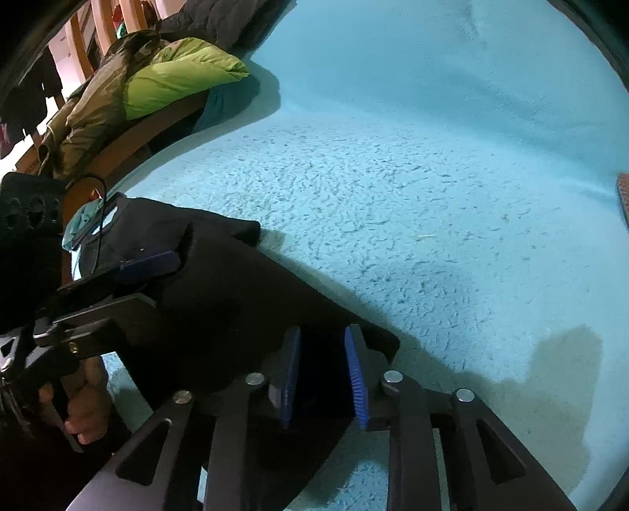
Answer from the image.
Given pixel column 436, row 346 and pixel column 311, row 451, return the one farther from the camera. Pixel column 436, row 346
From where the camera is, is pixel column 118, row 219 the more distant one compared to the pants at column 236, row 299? Yes
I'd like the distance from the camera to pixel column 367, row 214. 21.7 cm
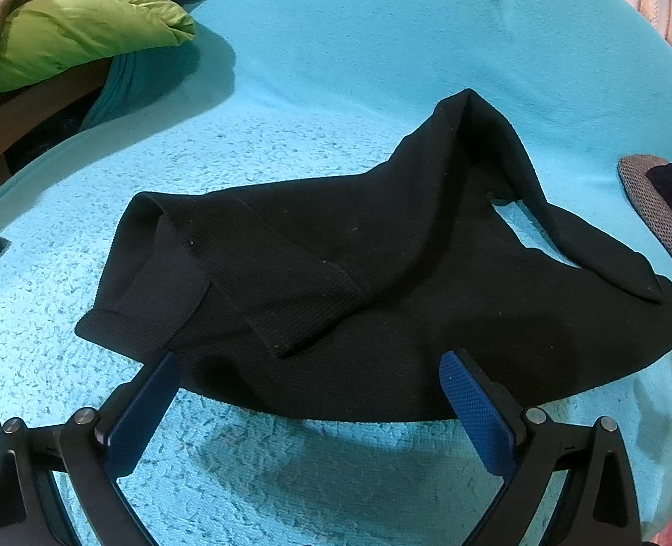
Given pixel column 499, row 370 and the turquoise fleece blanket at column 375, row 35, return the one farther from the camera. The turquoise fleece blanket at column 375, row 35
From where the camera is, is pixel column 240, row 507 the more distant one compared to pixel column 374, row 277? No
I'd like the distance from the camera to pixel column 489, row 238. 22.6 cm
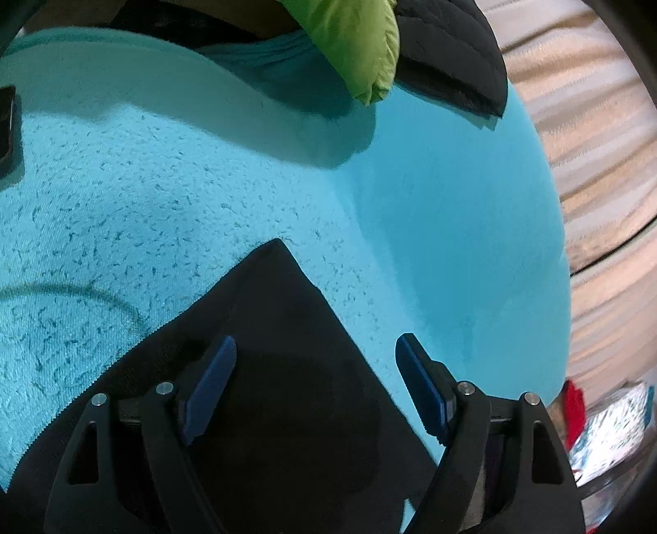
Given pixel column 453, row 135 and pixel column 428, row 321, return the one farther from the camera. Pixel column 428, row 321
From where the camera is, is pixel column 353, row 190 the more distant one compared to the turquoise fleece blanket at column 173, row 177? Yes
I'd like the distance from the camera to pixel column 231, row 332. 13.5 cm
